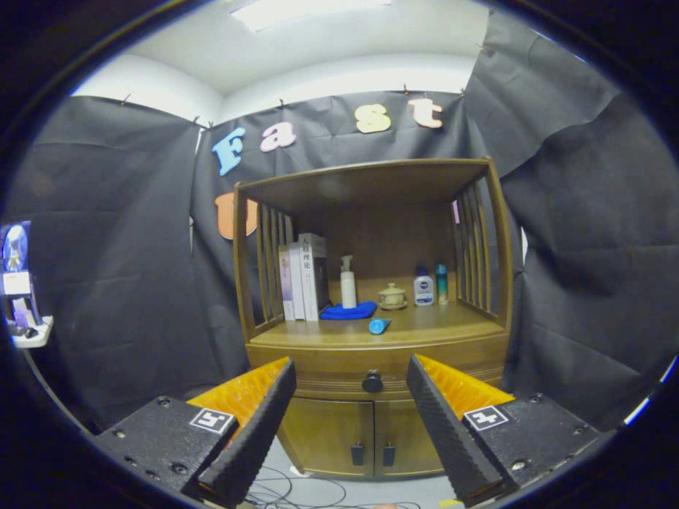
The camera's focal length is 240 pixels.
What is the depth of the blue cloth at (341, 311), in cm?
67.1
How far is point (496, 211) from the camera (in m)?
0.385
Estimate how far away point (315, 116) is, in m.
1.133
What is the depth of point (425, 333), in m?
0.451
